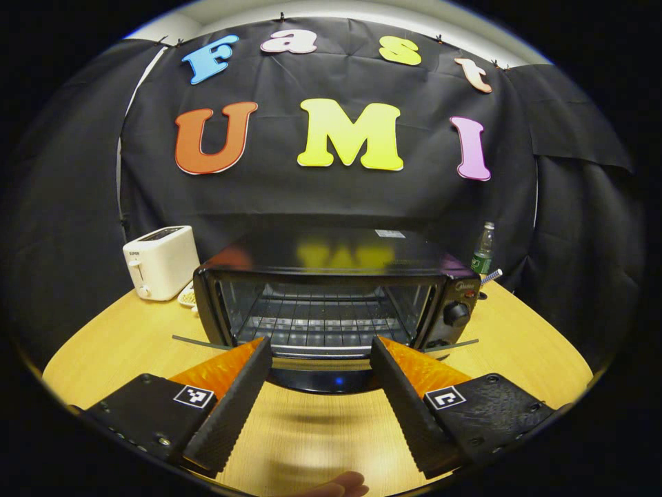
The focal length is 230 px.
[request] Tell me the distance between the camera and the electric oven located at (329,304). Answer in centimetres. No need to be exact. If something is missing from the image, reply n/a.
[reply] about 37 cm
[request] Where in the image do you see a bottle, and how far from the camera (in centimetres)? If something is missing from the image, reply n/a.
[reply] (483,249), 48 cm
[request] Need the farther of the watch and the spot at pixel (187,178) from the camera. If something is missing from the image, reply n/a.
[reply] n/a
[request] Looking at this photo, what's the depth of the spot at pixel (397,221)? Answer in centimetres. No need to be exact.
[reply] about 65 cm
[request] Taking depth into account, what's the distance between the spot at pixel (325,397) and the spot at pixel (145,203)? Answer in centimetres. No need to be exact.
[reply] about 84 cm
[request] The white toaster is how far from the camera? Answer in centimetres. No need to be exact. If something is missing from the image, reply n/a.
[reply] about 37 cm
